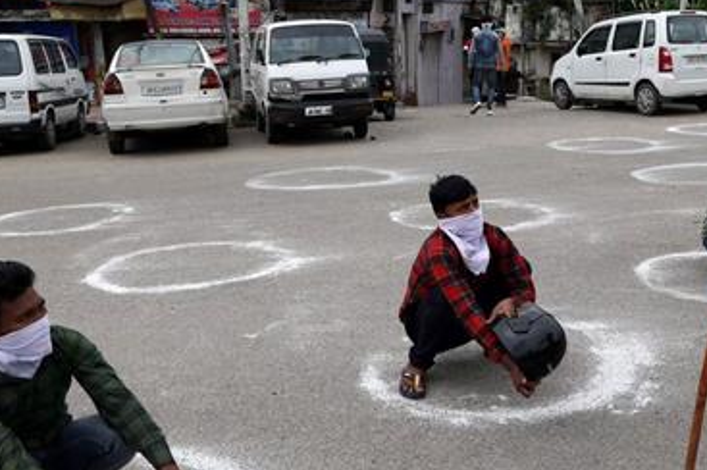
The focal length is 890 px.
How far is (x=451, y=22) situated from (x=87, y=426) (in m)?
31.5

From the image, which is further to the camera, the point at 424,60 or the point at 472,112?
the point at 424,60

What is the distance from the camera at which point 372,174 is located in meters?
10.9

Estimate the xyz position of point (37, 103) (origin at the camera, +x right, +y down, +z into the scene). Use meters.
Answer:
(-4.73, -1.98, 14.02)

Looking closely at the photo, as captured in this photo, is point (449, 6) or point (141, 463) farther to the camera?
point (449, 6)

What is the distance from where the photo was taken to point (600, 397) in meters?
4.12

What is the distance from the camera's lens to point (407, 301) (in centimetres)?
437

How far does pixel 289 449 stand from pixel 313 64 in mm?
10793

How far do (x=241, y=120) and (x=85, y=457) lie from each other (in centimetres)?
1455

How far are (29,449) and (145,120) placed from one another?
1054 cm

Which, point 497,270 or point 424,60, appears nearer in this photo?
point 497,270

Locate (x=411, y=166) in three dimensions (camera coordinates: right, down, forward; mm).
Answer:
(747, -871, 11431)

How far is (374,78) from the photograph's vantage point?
18033 mm

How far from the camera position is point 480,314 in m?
3.92

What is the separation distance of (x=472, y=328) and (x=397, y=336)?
4.26 ft

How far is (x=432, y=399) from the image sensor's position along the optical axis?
4219 millimetres

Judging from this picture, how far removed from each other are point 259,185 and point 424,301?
6397mm

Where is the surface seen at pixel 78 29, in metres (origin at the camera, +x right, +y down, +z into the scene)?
(-8.45, -6.31, 28.72)

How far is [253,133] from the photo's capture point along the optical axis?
1615cm

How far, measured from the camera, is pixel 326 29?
14.7 metres

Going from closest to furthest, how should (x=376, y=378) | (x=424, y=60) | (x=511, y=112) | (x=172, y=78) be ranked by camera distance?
(x=376, y=378) → (x=172, y=78) → (x=511, y=112) → (x=424, y=60)

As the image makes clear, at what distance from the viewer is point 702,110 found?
16374 millimetres

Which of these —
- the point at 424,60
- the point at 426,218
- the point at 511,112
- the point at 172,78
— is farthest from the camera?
the point at 424,60
